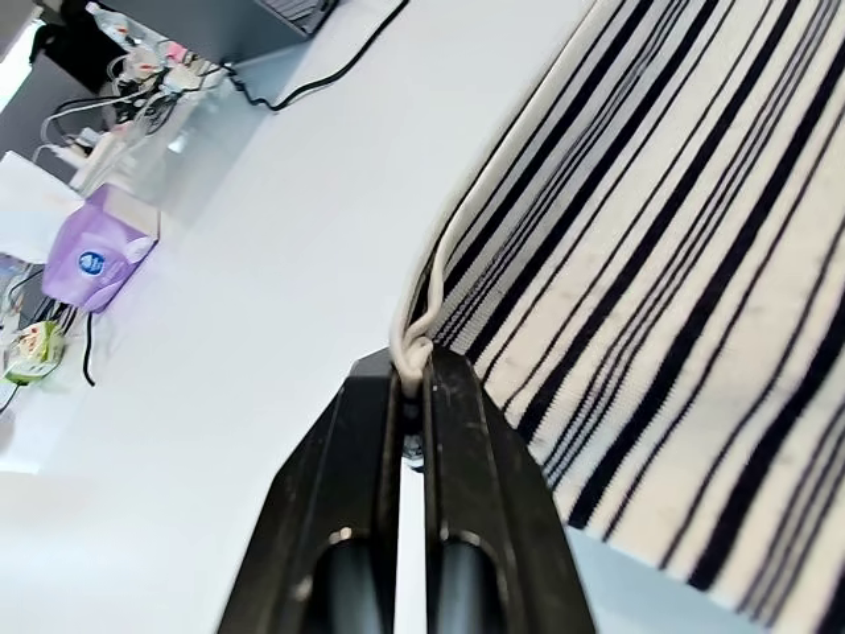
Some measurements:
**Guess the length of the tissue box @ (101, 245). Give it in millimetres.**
around 147 millimetres

